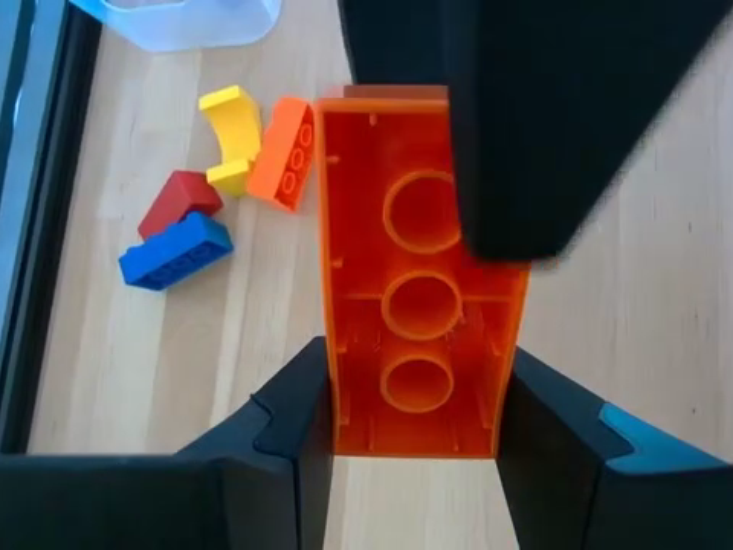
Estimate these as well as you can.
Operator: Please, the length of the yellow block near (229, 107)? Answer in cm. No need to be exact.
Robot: 5 centimetres
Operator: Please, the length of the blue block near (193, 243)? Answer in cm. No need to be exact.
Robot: 7 centimetres
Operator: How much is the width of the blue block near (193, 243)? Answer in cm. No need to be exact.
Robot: 3 centimetres
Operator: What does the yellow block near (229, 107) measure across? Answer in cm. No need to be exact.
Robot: 3 centimetres
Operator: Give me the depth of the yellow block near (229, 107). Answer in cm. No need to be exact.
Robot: 34 centimetres
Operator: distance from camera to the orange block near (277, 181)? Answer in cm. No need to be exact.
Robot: 31 centimetres
